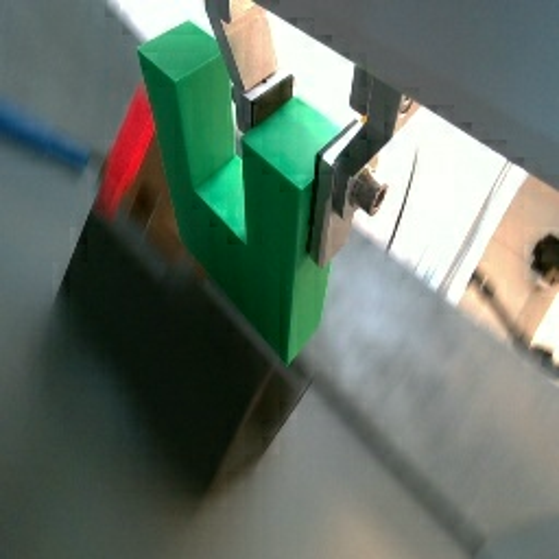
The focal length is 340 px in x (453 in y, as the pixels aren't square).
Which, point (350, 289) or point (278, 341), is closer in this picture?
point (278, 341)

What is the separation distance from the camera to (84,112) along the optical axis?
0.453m

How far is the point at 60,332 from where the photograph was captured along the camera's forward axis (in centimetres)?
16.4

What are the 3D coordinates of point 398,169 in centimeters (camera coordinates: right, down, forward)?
(20.4, -13.8, 55.4)

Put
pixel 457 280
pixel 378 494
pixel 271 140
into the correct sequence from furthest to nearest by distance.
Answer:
pixel 457 280, pixel 378 494, pixel 271 140

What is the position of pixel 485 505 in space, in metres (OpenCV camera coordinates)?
(0.197, 0.155, 0.313)

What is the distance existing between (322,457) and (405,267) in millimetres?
278

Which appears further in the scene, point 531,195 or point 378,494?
point 531,195

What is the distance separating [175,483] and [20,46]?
43.1cm

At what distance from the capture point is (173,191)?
0.628ft

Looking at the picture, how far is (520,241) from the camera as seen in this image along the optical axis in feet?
10.657

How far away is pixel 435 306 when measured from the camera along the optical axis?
1.399ft

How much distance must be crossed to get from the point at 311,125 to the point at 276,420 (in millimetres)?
126

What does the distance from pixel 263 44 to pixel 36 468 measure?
5.23 inches

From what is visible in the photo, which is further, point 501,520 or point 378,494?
point 501,520

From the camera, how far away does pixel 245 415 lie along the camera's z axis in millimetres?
138

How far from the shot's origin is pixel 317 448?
0.817 ft

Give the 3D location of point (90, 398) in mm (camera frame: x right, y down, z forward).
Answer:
(-78, 37, 145)

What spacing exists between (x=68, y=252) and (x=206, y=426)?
0.499 feet

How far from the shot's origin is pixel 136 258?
16.6 centimetres

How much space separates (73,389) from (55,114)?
37.8cm

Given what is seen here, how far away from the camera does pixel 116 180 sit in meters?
0.275

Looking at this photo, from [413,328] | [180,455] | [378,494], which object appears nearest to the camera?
[180,455]
